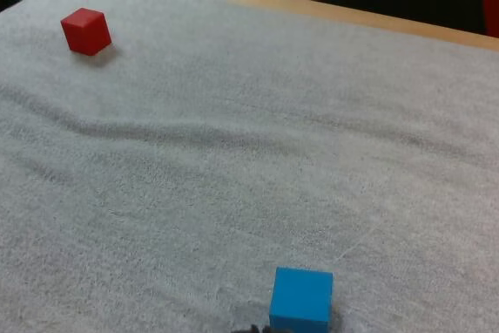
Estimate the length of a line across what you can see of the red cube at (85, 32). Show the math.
Actual span ~ 5.2 cm
Edges: (66, 39), (107, 25)
Span in the image = sqrt((107 - 66)**2 + (39 - 25)**2) = 43 px
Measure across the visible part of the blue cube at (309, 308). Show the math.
Actual span ~ 4.1 cm
Edges: (270, 304), (331, 311)
Span in the image = sqrt((331 - 270)**2 + (311 - 304)**2) = 61 px
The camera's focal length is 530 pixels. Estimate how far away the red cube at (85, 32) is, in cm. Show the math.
Distance = focal length * actual span / span in the image = 530 * 5.2 / 43 = 64.1 cm
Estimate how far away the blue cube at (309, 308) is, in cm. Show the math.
Distance = focal length * actual span / span in the image = 530 * 4.1 / 61 = 35.6 cm
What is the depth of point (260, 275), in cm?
41.2
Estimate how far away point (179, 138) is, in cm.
53.3
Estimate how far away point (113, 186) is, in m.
0.494
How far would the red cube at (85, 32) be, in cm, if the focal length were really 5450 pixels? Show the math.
Distance = focal length * actual span / span in the image = 5450 * 5.2 / 43 = 659.1 cm
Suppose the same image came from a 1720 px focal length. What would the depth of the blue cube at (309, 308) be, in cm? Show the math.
Distance = focal length * actual span / span in the image = 1720 * 4.1 / 61 = 115.6 cm
